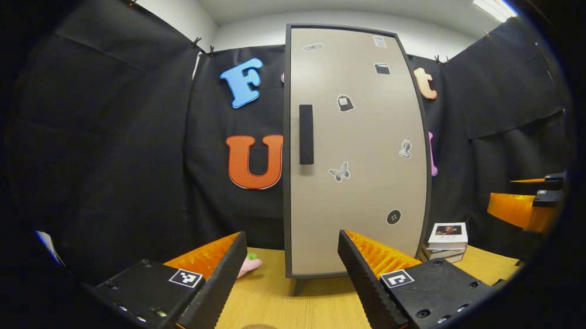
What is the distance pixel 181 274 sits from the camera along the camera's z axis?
0.070 metres

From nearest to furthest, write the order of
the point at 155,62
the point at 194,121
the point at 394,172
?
the point at 394,172, the point at 155,62, the point at 194,121

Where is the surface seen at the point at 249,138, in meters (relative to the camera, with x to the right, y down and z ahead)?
(-0.213, -0.140, 0.884)

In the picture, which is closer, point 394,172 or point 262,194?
point 394,172

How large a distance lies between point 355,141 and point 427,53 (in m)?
1.478

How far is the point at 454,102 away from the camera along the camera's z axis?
85.9 centimetres

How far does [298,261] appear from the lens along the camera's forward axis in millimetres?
409

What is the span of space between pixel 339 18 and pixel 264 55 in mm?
1053

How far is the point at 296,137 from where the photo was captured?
0.421 meters

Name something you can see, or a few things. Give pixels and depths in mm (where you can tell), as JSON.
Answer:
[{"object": "table", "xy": [323, 313]}, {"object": "cabinet", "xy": [355, 149], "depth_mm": 416}, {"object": "handle", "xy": [306, 134], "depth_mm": 413}]

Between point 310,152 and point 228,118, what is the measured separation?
677mm

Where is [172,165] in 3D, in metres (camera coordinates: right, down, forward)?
(-0.584, 0.015, 0.778)

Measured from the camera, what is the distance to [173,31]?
60.0 centimetres

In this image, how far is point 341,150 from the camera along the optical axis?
1.370 feet

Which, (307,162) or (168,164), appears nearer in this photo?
(307,162)

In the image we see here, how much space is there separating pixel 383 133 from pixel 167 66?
101.8cm

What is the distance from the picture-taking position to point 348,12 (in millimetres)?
1198

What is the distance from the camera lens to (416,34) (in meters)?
0.996
